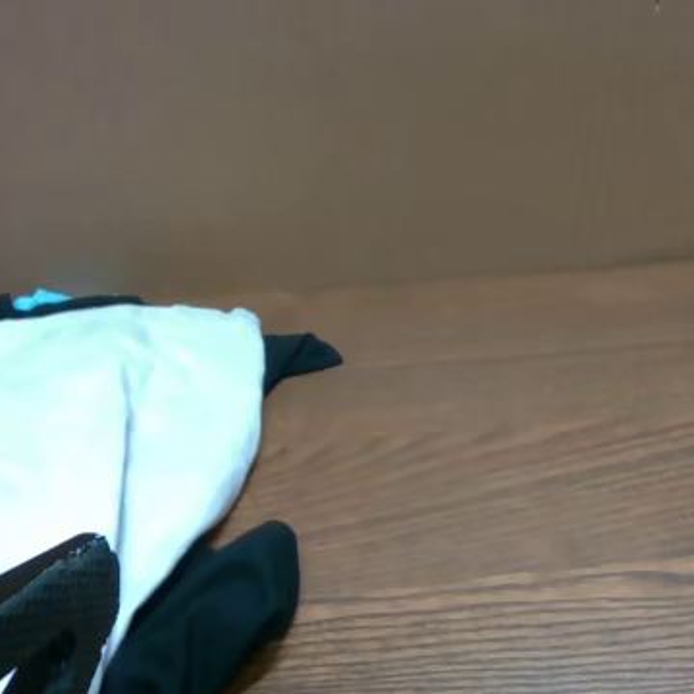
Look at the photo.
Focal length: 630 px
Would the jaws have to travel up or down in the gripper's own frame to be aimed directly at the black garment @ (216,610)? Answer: down
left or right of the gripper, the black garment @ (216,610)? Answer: left
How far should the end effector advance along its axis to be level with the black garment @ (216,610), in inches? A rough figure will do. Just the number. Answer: 5
